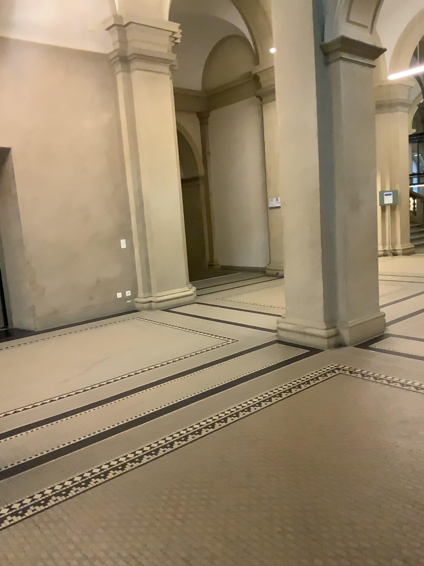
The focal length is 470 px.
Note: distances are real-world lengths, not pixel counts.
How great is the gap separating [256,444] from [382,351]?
2.17m

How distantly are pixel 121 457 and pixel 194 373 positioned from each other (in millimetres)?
1641

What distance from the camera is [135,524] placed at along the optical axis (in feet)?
7.87

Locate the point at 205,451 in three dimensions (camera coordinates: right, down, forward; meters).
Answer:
(-0.04, 1.15, 3.10)

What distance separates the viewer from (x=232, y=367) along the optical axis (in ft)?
15.6

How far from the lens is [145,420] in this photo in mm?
3656

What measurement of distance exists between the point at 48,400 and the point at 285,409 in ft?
6.88

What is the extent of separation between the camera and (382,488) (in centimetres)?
255

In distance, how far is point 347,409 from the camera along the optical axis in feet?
11.7

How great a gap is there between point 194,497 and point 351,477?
90 centimetres

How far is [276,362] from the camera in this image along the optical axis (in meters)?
4.75

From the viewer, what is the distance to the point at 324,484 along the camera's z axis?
262 centimetres

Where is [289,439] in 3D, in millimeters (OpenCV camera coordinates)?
(527, 1097, 3156)

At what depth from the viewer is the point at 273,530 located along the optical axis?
7.48 feet

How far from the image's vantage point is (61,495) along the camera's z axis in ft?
8.90

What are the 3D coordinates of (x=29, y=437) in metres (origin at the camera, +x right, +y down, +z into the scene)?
(-1.35, 1.19, 3.46)
